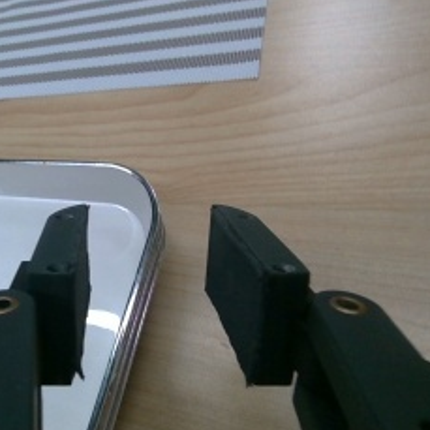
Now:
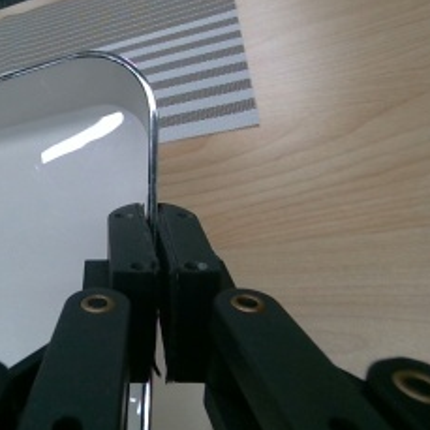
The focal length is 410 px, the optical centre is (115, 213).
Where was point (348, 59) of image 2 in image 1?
[377, 15]
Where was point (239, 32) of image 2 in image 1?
out of view
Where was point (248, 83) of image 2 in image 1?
[260, 32]
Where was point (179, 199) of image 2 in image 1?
[152, 148]
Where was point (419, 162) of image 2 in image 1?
[416, 140]
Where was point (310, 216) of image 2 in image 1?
[279, 184]
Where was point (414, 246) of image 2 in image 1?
[377, 231]
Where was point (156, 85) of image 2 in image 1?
[165, 24]
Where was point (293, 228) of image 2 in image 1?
[258, 193]
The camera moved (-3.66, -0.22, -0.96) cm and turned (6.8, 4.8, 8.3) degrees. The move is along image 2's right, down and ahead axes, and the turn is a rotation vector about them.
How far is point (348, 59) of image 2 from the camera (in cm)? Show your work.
Same point in image 1: (377, 15)
Lens distortion: small
Corrected for the turn = (377, 15) rotated by (-6.8, -4.8, -8.3) degrees = (295, 50)
Parallax in x = 295 - 348 = -53 px
Pixels from centre = 295 - 115 = 180 px
Depth = (focal length · move right - pixels from centre · move ahead) / parallax = (410 · (-3.66) - 180 · (-0.96)) / (-53) = (-1500.6 - (-172.8)) / (-53) = -1327.8 / (-53) = 25.1 cm
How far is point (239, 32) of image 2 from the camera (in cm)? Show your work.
Same point in image 1: out of view, so can't triangulate
Depth ≈ 30.9 cm
